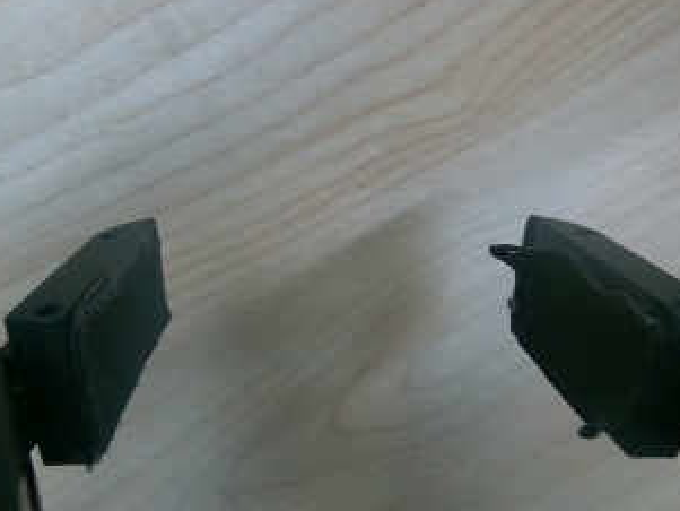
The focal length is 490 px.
> I want to know how far the spot at pixel (486, 73) is from the camera.
A) 5.9 cm
B) 12.8 cm
B)
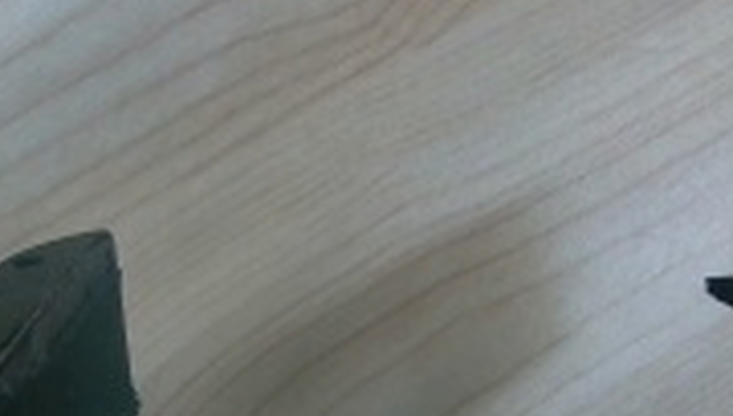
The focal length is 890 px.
> I want to know how far the spot at pixel (637, 50) is from the camera.
A) 3.8 cm
B) 7.2 cm
C) 13.8 cm
D) 26.4 cm
C)
